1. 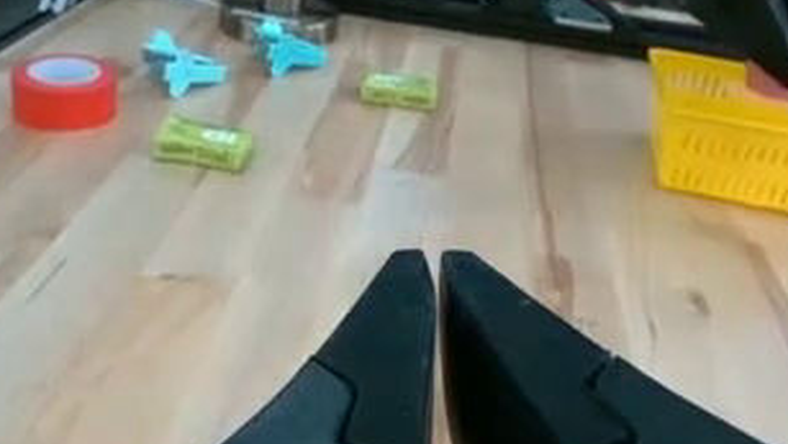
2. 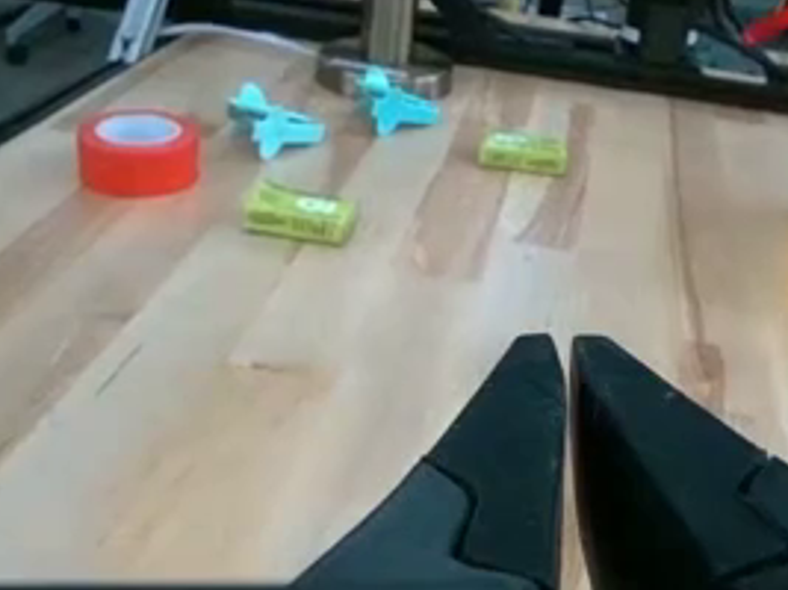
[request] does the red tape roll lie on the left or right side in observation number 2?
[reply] left
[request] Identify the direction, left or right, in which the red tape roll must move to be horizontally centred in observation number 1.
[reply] right
